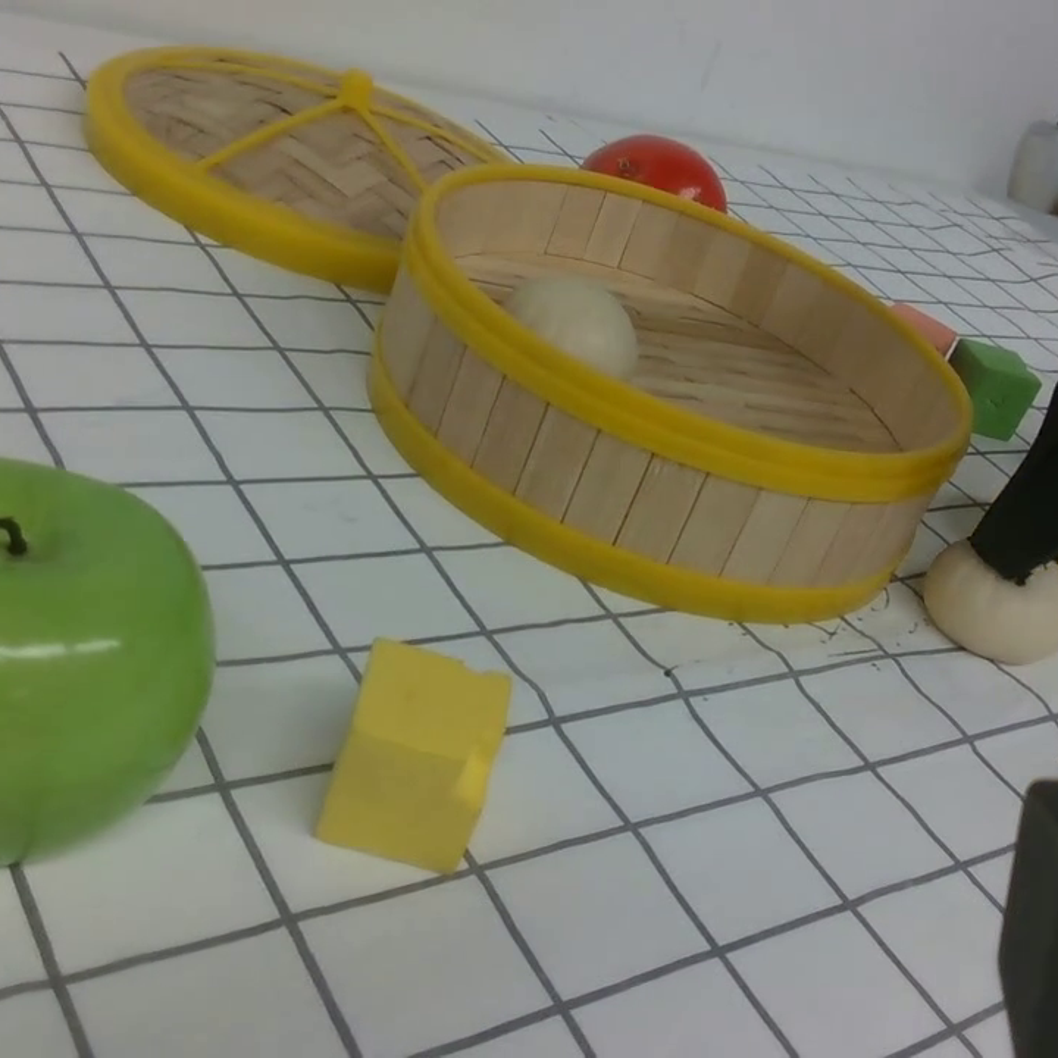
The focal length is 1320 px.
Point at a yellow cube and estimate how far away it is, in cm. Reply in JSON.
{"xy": [403, 803], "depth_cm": 29.8}
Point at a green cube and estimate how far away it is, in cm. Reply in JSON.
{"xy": [998, 379], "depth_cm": 63.5}
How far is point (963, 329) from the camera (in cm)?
80.4
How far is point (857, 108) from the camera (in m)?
1.037
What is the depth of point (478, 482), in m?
0.428
